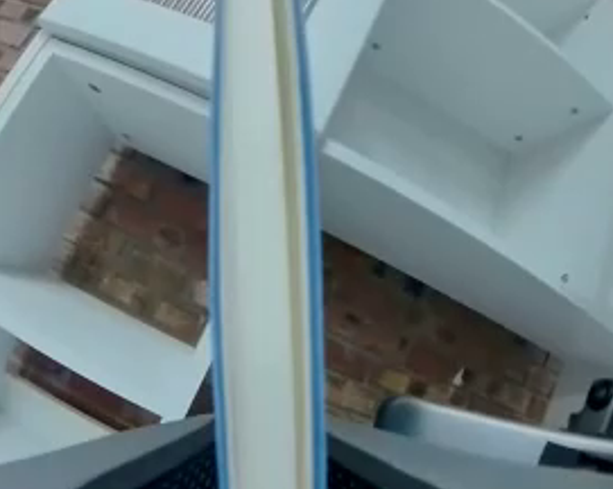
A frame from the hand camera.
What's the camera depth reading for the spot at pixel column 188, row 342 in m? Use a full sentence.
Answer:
By my estimate, the spot at pixel column 188, row 342 is 0.533 meters from the camera.
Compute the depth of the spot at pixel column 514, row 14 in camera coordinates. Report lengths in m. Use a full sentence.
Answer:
The distance between the lens and the spot at pixel column 514, row 14 is 0.377 meters.
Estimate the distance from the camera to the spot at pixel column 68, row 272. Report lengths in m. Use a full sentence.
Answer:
The spot at pixel column 68, row 272 lies at roughly 0.494 meters from the camera.
